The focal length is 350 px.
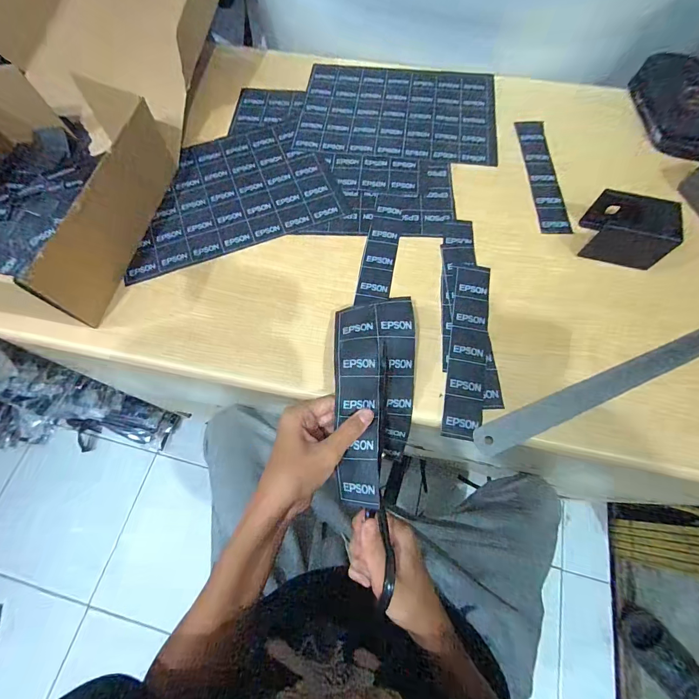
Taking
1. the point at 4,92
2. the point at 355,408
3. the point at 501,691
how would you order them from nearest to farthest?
the point at 355,408 → the point at 501,691 → the point at 4,92

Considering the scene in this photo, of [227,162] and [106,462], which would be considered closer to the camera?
[227,162]

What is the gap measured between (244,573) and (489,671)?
32.4 centimetres

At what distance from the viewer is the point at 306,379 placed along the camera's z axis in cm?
38.0

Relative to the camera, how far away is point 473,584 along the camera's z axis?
18.27 inches

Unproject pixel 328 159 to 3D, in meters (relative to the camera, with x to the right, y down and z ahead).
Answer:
(-0.030, -0.273, 0.498)

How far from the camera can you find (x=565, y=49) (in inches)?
22.94

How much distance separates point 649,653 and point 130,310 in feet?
4.389

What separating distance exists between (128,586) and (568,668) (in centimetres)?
119.2

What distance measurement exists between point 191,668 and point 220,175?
554 millimetres

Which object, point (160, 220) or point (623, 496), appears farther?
point (623, 496)

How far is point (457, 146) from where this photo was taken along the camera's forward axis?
50.2cm

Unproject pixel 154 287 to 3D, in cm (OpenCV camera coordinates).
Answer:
(-23.7, -7.5, 42.3)

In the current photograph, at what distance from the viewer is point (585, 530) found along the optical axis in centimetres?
95.7

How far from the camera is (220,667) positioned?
1.005 feet

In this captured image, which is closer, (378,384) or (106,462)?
(378,384)

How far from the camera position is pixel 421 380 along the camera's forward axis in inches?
14.65

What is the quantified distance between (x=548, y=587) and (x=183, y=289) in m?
1.141

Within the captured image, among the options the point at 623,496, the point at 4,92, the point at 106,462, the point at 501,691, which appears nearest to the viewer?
the point at 501,691

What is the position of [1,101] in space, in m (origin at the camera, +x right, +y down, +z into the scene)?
(-0.449, -0.321, 0.449)

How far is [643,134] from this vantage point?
50.1 cm

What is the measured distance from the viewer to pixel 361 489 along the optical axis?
1.062 ft

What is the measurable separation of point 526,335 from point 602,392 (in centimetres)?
9.2
